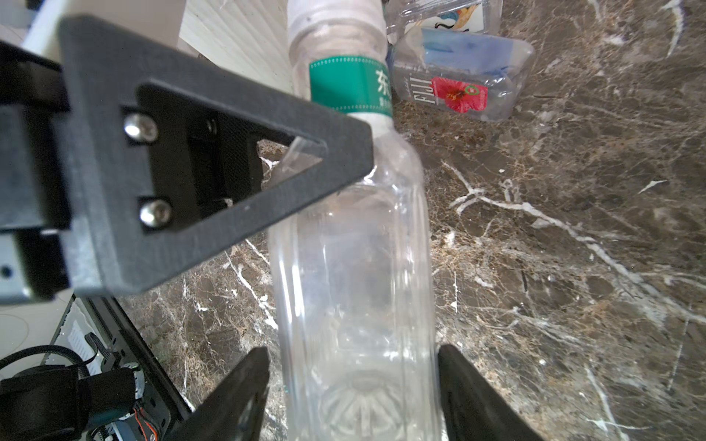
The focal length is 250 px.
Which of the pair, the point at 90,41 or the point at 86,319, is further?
the point at 86,319

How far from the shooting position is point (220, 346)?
0.337 metres

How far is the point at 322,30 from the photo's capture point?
91mm

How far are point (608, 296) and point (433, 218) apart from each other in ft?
0.464

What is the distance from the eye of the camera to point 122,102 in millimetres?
61

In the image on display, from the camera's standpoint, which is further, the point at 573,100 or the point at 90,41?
the point at 573,100

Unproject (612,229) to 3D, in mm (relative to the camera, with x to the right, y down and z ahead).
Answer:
(206, 9, 195)

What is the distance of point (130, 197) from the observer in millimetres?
64

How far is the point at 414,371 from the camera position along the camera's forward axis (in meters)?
0.081

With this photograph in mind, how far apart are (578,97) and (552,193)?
0.283 ft

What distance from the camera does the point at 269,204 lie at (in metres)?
0.075

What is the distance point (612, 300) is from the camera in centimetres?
18.7

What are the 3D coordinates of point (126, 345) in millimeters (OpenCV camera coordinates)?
(-369, 195, 402)

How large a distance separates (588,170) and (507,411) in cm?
23.2

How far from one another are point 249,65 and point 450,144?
0.247 meters

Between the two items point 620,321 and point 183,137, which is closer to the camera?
point 183,137

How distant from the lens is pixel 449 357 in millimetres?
84
